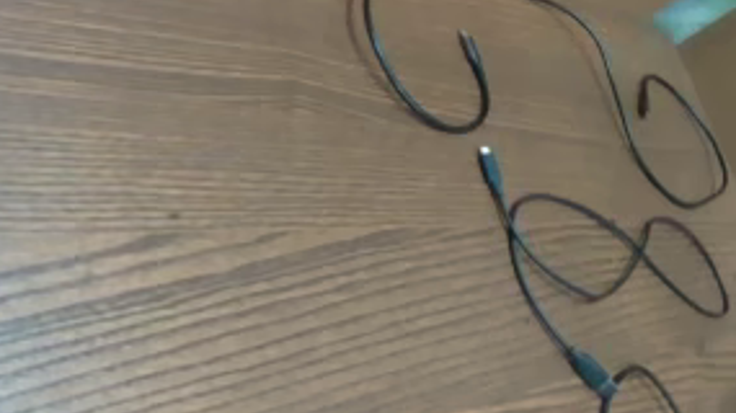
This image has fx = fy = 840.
In this picture, how far from the camera is the point at (652, 342)? In cm, please. Number only.

68.0

Tell me the distance from the viewpoint to the point at (566, 52). In cm, please. Number only.

80.8

How far does the point at (401, 274) lie from the point of view of this shot? In cm, please. Number only.

51.6

Which is the far one, the point at (321, 295) or the point at (99, 329)?

point at (321, 295)

need distance the point at (321, 295) to the point at (264, 215)
In cm, please. Number only.

5.4

Estimate the distance between the camera and the point at (264, 215). In cm, please. Number only.

46.7

